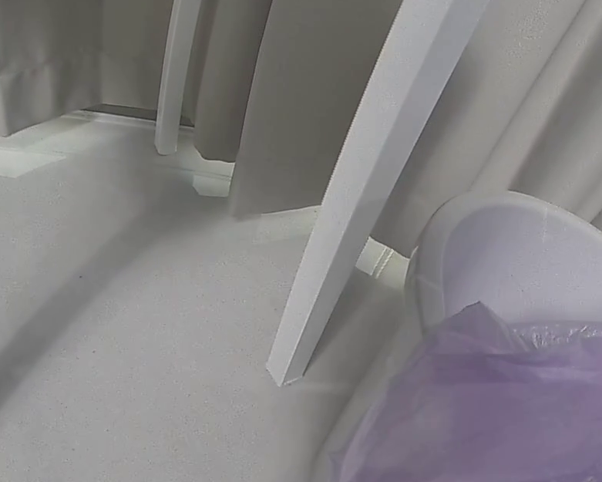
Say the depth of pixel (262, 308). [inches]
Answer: approx. 16.2 inches
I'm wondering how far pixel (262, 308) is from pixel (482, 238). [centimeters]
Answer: approx. 26.1 centimeters
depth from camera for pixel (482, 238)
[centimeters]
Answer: approx. 20.0 centimeters
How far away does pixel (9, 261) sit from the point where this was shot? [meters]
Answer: approx. 0.374 meters
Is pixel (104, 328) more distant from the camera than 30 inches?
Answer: no
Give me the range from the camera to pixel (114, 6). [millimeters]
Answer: approx. 470 millimeters
